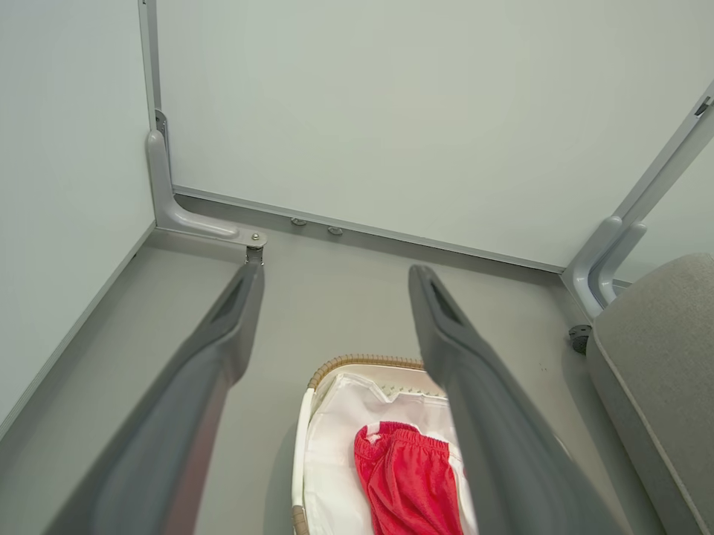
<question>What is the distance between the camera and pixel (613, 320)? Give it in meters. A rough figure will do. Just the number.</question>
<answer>0.67</answer>
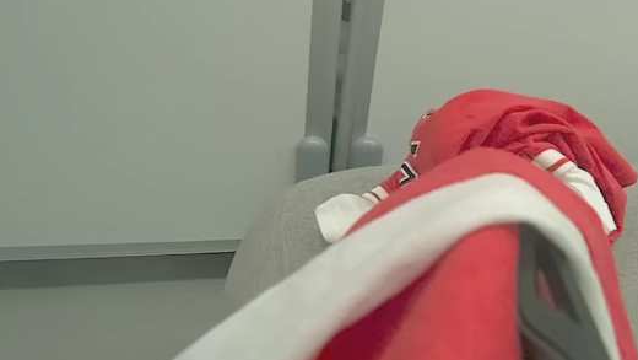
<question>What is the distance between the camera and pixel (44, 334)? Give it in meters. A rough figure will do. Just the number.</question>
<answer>0.81</answer>
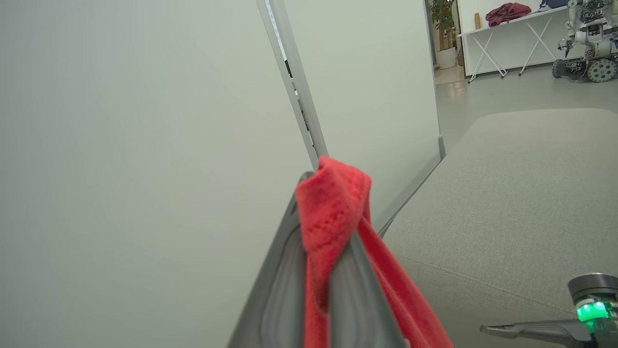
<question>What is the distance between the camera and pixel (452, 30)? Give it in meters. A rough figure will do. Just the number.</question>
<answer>4.19</answer>
